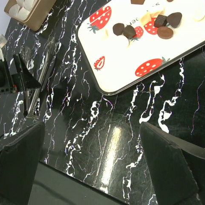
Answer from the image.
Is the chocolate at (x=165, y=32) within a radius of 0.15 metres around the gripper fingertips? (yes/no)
no
